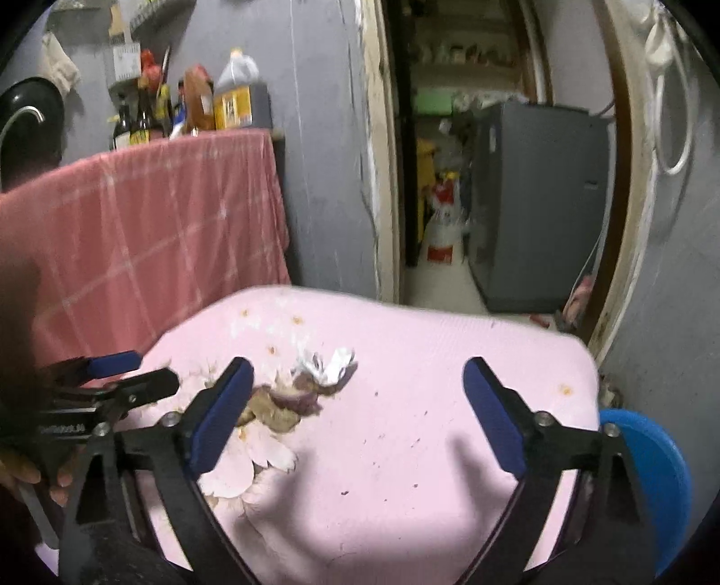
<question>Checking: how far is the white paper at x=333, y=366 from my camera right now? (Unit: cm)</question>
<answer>Roughly 21.7 centimetres</answer>
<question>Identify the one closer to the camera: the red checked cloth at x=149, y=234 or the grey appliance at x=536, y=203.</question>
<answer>The red checked cloth</answer>
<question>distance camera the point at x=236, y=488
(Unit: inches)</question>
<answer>Roughly 4.8 inches</answer>
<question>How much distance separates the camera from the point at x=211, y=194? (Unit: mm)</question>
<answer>Roughly 381 millimetres</answer>
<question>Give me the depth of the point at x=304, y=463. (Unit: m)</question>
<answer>Roughly 0.144 metres</answer>
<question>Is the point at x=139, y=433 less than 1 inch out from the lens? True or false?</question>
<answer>False</answer>
